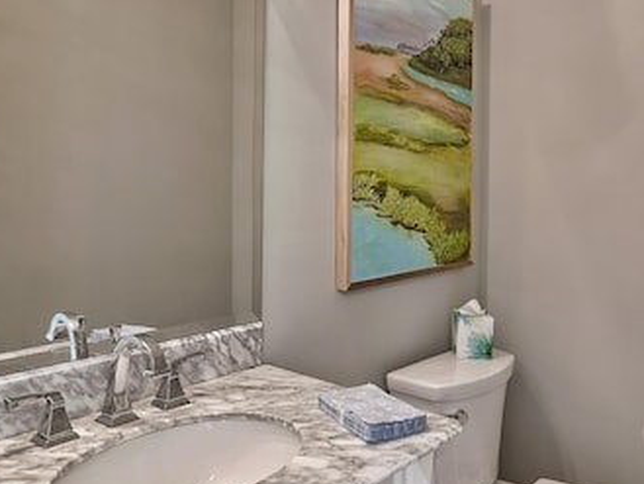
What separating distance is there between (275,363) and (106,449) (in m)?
0.48

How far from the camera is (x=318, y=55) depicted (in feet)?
4.59

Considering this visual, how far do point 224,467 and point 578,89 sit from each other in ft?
4.87

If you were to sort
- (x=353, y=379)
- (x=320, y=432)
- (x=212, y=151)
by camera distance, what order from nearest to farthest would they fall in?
(x=320, y=432) → (x=212, y=151) → (x=353, y=379)

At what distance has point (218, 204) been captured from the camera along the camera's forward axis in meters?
1.30

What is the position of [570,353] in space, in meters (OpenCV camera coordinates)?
(0.83, 0.37, 1.75)

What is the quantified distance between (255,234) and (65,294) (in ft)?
1.31

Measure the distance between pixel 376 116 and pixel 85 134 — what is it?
73 centimetres

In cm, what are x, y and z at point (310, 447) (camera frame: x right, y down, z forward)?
(-1, 32, 89)

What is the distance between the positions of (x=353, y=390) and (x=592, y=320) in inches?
40.6

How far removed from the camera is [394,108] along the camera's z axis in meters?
1.56

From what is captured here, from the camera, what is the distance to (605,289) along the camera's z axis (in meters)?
1.65

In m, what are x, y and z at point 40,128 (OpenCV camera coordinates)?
(-0.48, -0.20, 1.04)

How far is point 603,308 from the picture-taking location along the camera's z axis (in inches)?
65.2

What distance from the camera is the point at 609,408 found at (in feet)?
5.45

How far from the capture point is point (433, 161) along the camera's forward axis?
170 cm

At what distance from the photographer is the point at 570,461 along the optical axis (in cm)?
177

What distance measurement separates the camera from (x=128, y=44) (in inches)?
44.7

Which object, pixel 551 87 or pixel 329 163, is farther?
pixel 551 87

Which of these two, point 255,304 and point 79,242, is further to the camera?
point 255,304

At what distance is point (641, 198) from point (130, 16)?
1444 mm

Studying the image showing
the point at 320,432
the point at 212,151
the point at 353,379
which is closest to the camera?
the point at 320,432

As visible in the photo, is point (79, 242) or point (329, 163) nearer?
point (79, 242)
